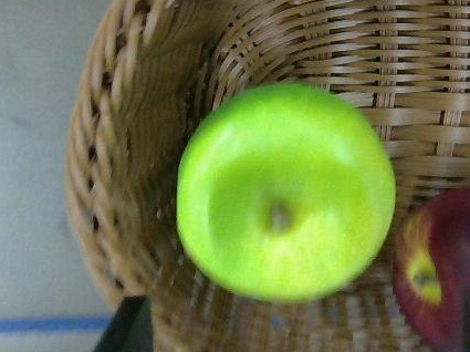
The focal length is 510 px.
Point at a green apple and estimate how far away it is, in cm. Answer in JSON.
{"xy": [284, 196], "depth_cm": 18.4}
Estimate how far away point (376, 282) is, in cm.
26.4
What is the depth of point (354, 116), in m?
0.193
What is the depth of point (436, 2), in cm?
23.5
